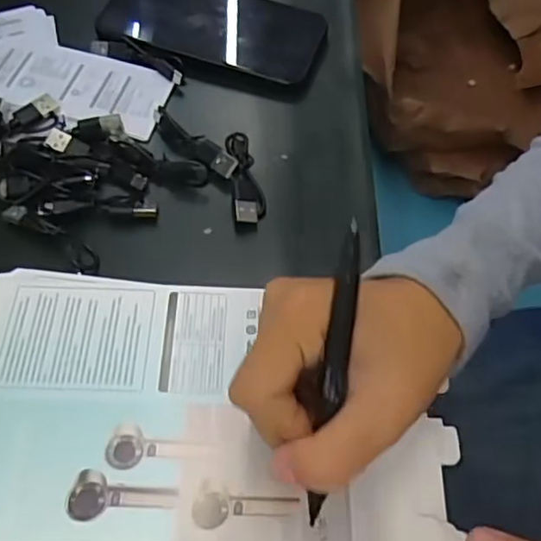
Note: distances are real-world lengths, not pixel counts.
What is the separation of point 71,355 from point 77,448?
0.138 feet

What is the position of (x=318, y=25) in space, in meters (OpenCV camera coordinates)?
(0.033, -0.168, 0.415)

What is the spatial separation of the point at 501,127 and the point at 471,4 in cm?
36.3

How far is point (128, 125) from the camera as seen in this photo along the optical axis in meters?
0.38

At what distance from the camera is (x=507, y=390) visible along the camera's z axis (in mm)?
442

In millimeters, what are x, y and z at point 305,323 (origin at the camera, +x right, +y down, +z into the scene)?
(13, 18, 235)

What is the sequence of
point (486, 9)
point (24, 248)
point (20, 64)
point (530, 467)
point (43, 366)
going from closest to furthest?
point (43, 366) < point (24, 248) < point (20, 64) < point (530, 467) < point (486, 9)

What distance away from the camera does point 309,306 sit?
235mm

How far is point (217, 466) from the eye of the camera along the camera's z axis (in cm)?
28.0

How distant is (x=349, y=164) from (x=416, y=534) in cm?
20.1

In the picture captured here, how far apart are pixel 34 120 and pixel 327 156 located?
6.98 inches

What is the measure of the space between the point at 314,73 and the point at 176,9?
4.23 inches

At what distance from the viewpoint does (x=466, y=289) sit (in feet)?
0.90

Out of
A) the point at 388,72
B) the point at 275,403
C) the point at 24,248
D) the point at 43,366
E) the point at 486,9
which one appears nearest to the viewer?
the point at 275,403

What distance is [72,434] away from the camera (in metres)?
0.28

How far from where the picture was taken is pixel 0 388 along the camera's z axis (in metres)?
0.29

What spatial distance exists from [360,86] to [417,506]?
0.25 metres

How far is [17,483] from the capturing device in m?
0.27

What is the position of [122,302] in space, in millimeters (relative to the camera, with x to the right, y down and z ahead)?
(-72, 15, 313)

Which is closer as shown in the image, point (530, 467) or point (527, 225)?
point (527, 225)

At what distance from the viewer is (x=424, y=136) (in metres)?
1.16

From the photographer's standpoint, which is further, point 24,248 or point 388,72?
point 388,72
